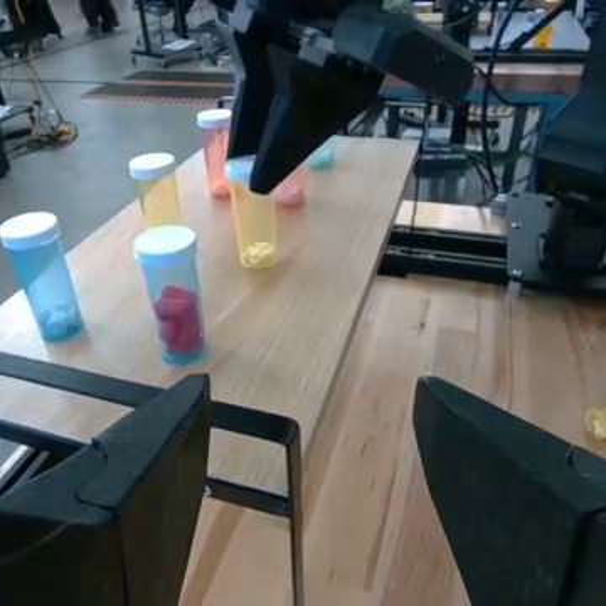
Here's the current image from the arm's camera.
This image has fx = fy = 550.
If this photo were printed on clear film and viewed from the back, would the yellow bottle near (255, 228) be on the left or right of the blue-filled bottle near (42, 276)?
left

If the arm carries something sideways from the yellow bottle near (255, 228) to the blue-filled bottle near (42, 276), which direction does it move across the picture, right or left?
left

